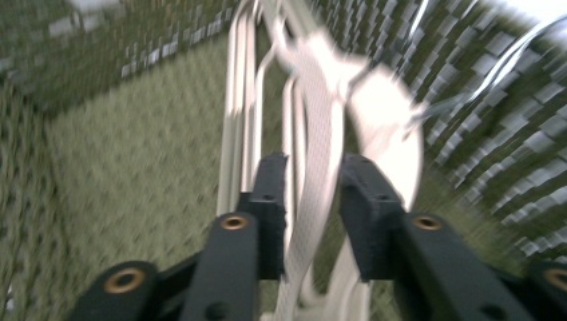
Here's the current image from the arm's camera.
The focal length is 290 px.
Question: What is the range offset of the spot at pixel column 127, row 70 behind the spot at pixel column 162, row 167? Answer in a sentence.
Answer: The spot at pixel column 127, row 70 sits deeper in the scene than the spot at pixel column 162, row 167, by 4.6 centimetres.

Question: What is the range offset of the spot at pixel column 19, row 47 behind the spot at pixel column 369, row 220? Answer in a sentence.
Answer: The spot at pixel column 19, row 47 sits deeper in the scene than the spot at pixel column 369, row 220, by 14.7 centimetres.

Question: What is the range offset of the spot at pixel column 245, row 110 behind the spot at pixel column 169, row 213? Answer in a sentence.
Answer: The spot at pixel column 245, row 110 sits deeper in the scene than the spot at pixel column 169, row 213, by 3.4 centimetres.

Question: what depth is the spot at pixel column 36, row 47 at
Answer in a sentence.
Answer: The camera sees the spot at pixel column 36, row 47 at a depth of 22.9 centimetres.

